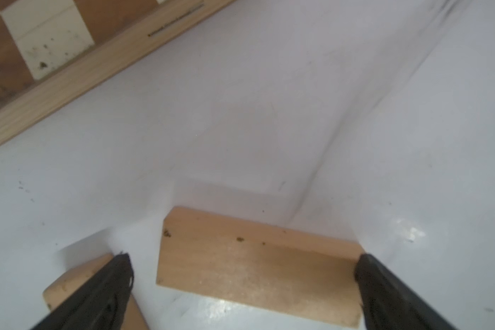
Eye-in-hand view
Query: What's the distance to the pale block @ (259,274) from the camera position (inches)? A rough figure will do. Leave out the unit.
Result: 4
